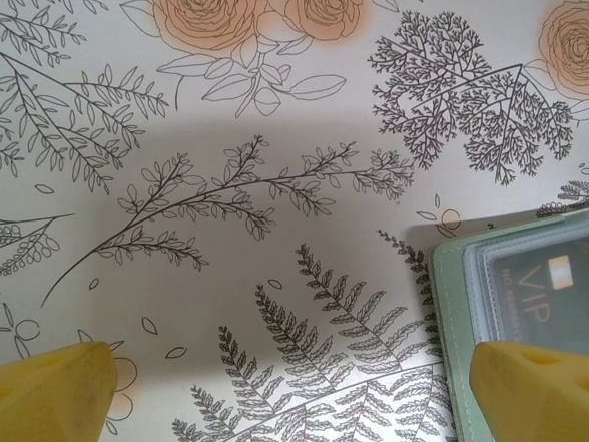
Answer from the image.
The distance between the lens and point (x=167, y=134) is 13.0 centimeters.
A string stretched from point (x=573, y=133) to point (x=387, y=1) would measure 9.0 centimeters.
From the lens, point (x=153, y=75) is about 13.0 centimeters away.
In camera coordinates, point (x=573, y=133) has a depth of 15.0 centimeters.
The depth of point (x=170, y=435) is 12.7 centimeters.
The depth at point (x=387, y=1) is 14.2 centimeters.
Point (x=325, y=37) appears at a camera distance of 13.8 centimeters.
In this image, the depth of point (x=321, y=179) is roughly 13.6 centimeters.
